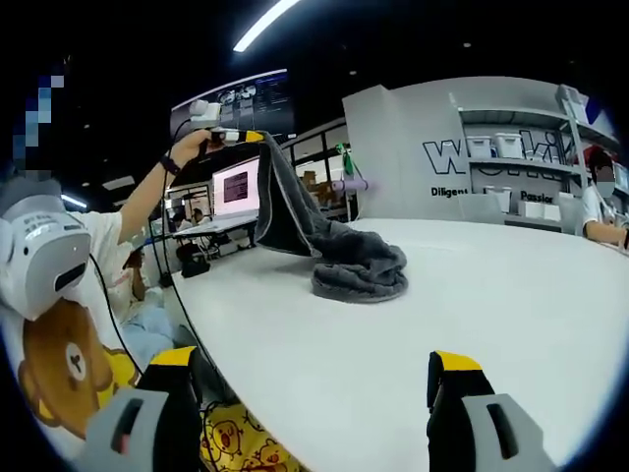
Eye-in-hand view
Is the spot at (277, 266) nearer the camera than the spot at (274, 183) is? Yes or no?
no

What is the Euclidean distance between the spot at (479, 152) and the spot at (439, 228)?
That's roughly 1475 mm.

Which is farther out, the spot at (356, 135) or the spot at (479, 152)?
The farther one is the spot at (356, 135).

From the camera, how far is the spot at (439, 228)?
Looks like 799 mm.

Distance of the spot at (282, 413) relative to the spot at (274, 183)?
They're about 436 mm apart.

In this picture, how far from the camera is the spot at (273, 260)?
634 mm or so.

